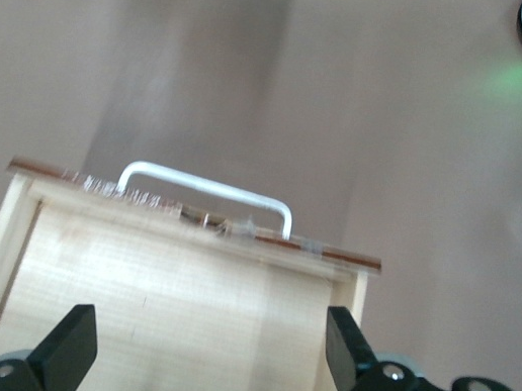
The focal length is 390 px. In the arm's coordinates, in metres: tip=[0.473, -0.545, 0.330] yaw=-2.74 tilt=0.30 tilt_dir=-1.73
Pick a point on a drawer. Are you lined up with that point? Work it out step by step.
Drawer: pixel (162, 286)
Spot straight below the gripper: (190, 281)
Error right in the picture ~ -0.027 m
Error up in the picture ~ -0.004 m
Picture right, in the arm's axes = (cos(yaw), sin(yaw)) = (cos(-2.74), sin(-2.74)) = (-0.920, -0.391)
Picture up, in the arm's axes = (-sin(yaw), cos(yaw)) = (0.391, -0.920)
Move = error right * picture right + error up * picture up = -0.027 * (-0.920, -0.391) + (-0.004) * (0.391, -0.920) = (0.023, 0.014) m
New position = tip + move = (0.473, -0.545) + (0.023, 0.014) = (0.496, -0.531) m
Distance to move = sqrt(0.023**2 + 0.014**2) = 0.027 m
Lined up (within 0.02 m)? 0.027 >= 0.02, so no
